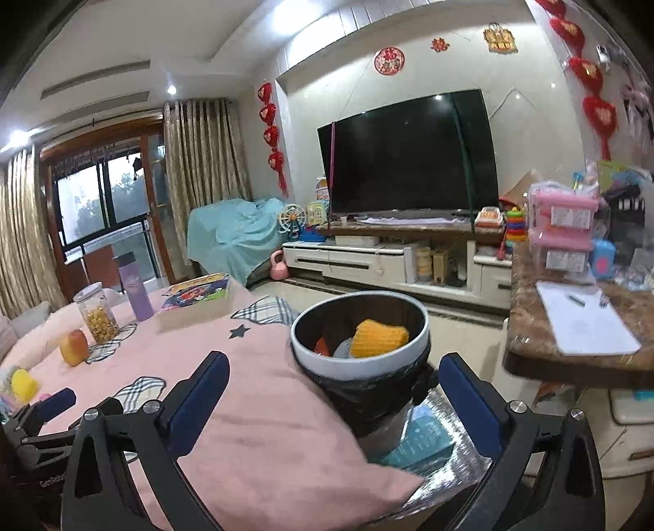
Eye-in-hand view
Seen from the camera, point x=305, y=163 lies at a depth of 1989 mm.
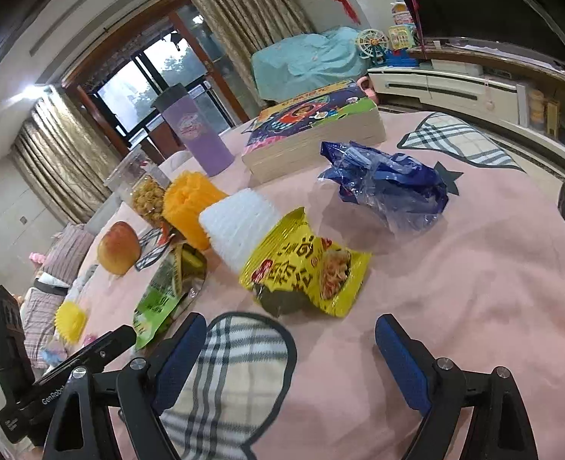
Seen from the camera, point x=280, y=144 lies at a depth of 250 mm.
